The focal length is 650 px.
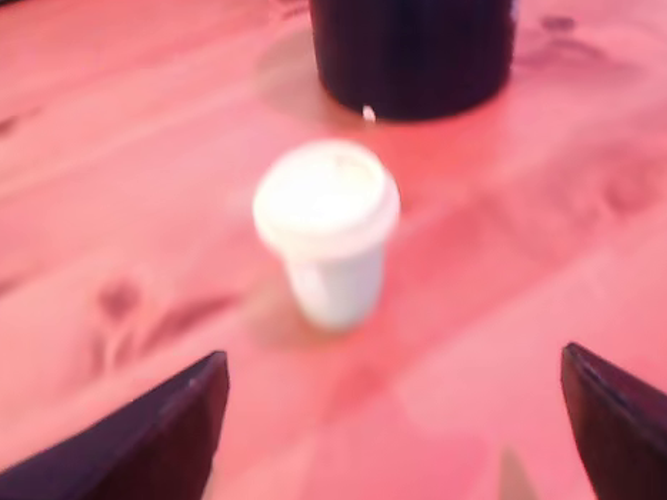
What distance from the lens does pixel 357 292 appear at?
0.565 feet

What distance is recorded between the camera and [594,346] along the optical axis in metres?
0.174

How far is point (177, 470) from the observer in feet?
0.364

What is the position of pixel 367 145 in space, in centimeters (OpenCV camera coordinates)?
(1.3, -3.9, 23.9)

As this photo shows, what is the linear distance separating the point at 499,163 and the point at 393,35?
0.058 m

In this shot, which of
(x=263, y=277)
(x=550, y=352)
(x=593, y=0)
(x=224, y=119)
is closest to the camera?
(x=550, y=352)

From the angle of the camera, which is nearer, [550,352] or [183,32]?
[550,352]

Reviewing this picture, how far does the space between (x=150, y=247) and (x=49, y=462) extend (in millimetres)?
125

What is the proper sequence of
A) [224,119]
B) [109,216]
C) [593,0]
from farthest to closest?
[593,0], [224,119], [109,216]

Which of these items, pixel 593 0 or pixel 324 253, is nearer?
pixel 324 253

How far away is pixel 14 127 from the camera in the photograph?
0.860 ft

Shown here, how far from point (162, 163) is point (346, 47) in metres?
0.080

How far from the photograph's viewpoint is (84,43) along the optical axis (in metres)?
0.303

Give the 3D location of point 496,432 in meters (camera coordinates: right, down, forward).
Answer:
(0.040, 0.045, 0.161)

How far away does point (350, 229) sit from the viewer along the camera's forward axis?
0.498ft

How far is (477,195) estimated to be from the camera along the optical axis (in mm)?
216

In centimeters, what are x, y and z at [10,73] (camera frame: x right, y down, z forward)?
(-14.2, -7.8, 29.0)

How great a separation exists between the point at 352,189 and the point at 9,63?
0.215m

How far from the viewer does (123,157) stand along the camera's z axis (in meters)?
0.244

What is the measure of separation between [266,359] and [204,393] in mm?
61

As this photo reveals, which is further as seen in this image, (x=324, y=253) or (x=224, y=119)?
(x=224, y=119)

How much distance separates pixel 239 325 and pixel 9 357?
0.211ft

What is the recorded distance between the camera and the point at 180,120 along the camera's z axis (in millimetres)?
258
